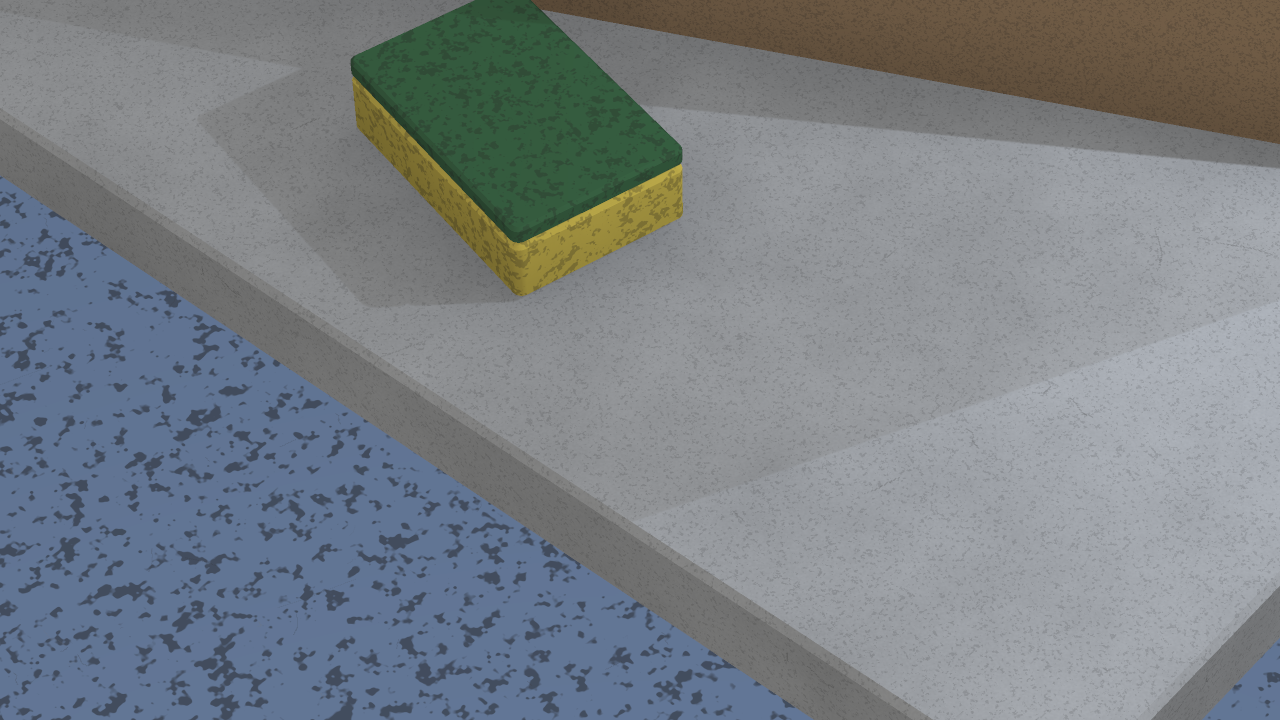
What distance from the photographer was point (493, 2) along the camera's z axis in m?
1.014

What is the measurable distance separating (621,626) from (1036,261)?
0.874m

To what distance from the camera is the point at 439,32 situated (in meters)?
1.005

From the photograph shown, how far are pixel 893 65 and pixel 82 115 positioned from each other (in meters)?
0.234

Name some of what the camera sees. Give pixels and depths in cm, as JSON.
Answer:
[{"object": "sponge", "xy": [517, 140], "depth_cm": 97.5}]

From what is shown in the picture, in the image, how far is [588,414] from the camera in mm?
942

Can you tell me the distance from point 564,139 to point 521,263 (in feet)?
0.127

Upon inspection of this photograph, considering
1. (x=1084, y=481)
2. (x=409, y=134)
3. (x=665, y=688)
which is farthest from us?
(x=665, y=688)

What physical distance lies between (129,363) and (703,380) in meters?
1.054

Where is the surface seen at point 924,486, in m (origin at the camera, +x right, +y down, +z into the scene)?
(0.074, 0.033, 0.923)

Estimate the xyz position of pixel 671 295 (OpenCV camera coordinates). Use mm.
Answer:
(9, -18, 972)

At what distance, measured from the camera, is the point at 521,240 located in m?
0.954

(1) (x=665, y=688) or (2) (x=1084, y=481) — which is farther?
(1) (x=665, y=688)

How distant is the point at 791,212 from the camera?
993 mm

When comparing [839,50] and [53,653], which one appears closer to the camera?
[839,50]

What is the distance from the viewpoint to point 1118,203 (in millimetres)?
993

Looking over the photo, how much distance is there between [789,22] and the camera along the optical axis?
3.374 ft

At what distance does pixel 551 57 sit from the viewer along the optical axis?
0.997 m
